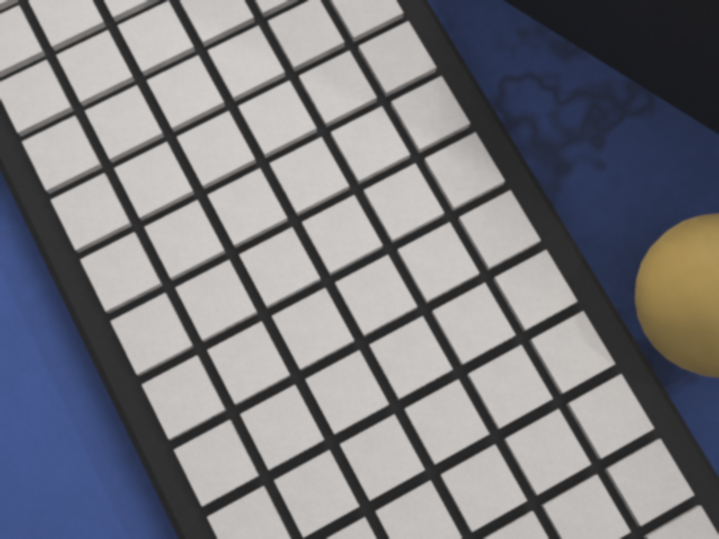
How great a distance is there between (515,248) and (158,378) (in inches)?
3.95

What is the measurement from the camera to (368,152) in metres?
0.275

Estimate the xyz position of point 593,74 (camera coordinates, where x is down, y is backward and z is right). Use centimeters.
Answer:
(-5.8, -29.9, 7.0)

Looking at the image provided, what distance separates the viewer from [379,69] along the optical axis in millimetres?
281

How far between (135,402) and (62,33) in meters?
0.106

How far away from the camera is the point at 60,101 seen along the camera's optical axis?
27.9cm

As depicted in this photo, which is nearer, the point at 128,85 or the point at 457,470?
the point at 457,470

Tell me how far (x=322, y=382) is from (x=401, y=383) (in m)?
0.021

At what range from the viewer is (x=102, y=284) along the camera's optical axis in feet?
0.876

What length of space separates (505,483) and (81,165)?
142 mm

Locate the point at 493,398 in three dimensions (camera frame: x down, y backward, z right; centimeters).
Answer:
(3.3, -26.0, 3.5)

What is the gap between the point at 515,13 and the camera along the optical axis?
0.996 feet

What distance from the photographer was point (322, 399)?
0.260 metres

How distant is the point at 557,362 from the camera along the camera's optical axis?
262 mm

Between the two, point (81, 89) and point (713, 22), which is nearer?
point (713, 22)

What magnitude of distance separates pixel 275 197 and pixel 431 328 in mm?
55

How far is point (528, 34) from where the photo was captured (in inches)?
11.89

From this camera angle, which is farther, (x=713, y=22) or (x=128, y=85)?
(x=128, y=85)

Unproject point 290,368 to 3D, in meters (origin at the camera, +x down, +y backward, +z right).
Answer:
(0.026, -0.265, -0.018)

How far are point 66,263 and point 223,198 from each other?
46 mm

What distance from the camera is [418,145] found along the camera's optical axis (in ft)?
0.905
